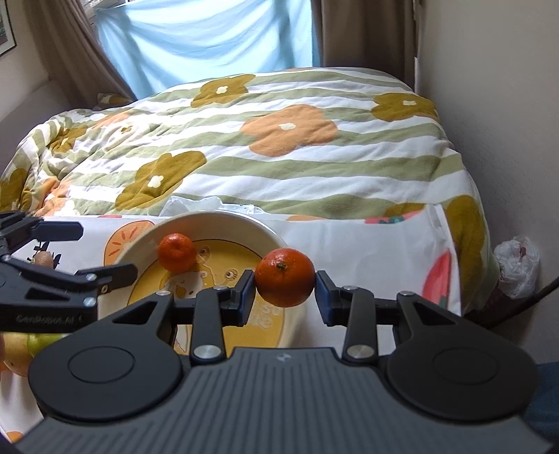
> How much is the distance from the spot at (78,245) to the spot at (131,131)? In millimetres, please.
792 millimetres
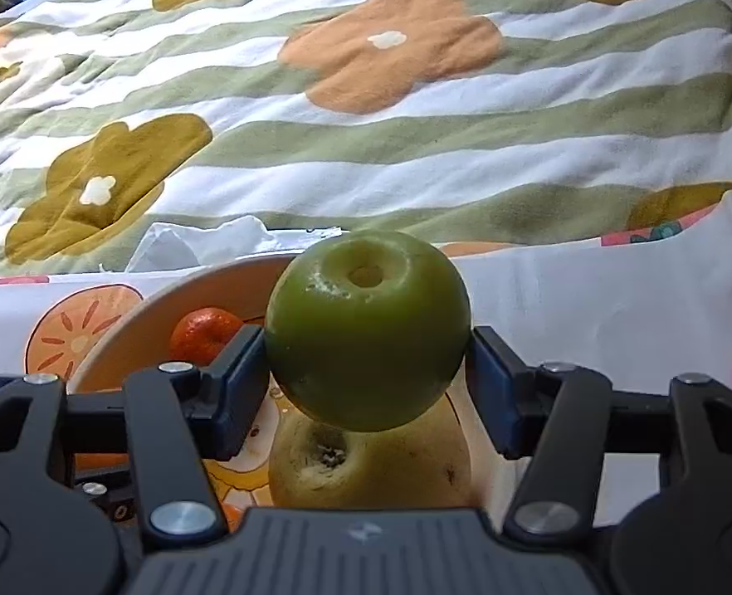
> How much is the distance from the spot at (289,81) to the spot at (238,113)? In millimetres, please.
76 millimetres
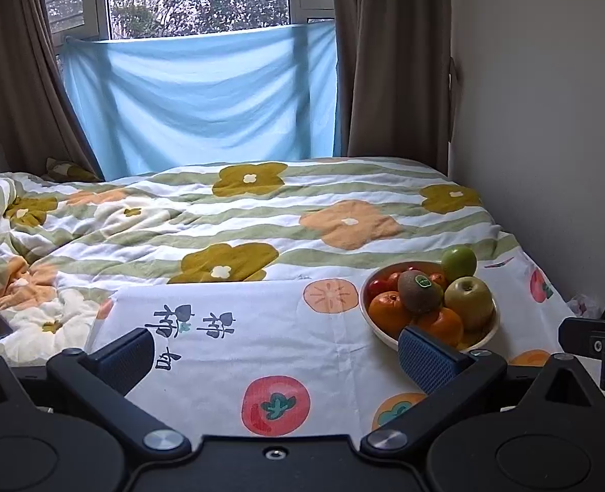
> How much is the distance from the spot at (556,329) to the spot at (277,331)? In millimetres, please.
403 millimetres
